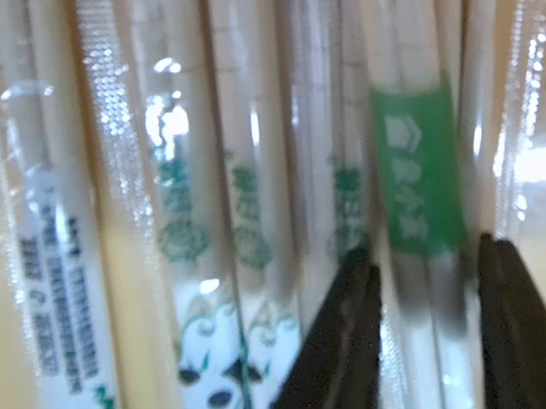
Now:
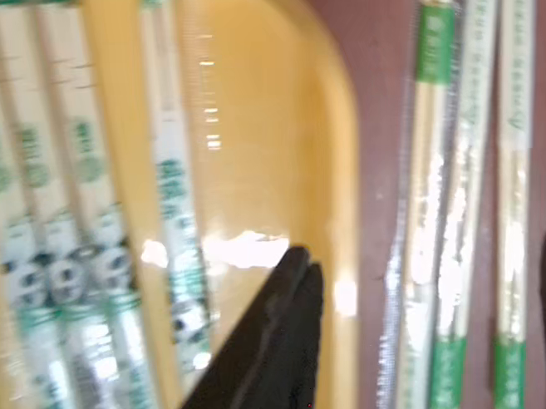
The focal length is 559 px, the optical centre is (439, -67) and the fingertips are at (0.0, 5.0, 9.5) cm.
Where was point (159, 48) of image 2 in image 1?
[467, 51]
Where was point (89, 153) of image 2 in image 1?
[345, 220]
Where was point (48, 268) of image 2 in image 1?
[249, 388]
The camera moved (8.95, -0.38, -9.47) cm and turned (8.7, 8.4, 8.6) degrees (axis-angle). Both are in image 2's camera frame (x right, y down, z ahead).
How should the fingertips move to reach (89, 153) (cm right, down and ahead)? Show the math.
In image 1: (345, 220)
Lens distortion: small
With the camera's turn undone = (345, 220) rotated by (-8.7, -8.4, -8.6) degrees = (302, 369)
Shift in y = 369 − 153 = 216 px
Pixels from centre = 369 − (-67) = 436 px
Depth = (focal length × move down − pixels from centre × move ahead) / shift = (559 × (-0.38) − 436 × (-9.47)) / 216 = (-212.42 − (-4128.92)) / 216 = 3916.5 / 216 = 18.1 cm
Right of the camera ≈ -11.4 cm
Down from the camera ≈ 6.7 cm
From the fingertips = (right, down, depth) − fingertips = (-11.4, 6.7, 18.1) − (0.0, 5.0, 9.5) = (-11.4, 1.7, 8.6) cm
If I closed now, would that point be between the fingertips? no
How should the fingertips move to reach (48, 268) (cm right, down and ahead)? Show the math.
In image 1: (249, 388)
Lens distortion: small
With the camera's turn undone = (249, 388) rotated by (-8.7, -8.4, -8.6) degrees = (207, 624)
Shift in y = 624 − 268 = 356 px
Pixels from centre = 624 − (-67) = 691 px
Depth = (focal length × move down − pixels from centre × move ahead) / shift = (559 × (-0.38) − 691 × (-9.47)) / 356 = (-212.42 − (-6543.77)) / 356 = 6331.35 / 356 = 17.8 cm
Right of the camera ≈ -12.5 cm
Down from the camera ≈ 10.0 cm
From the fingertips = (right, down, depth) − fingertips = (-12.5, 10.0, 17.8) − (0.0, 5.0, 9.5) = (-12.5, 5.0, 8.3) cm
If I closed now, would that point be between the fingertips? no
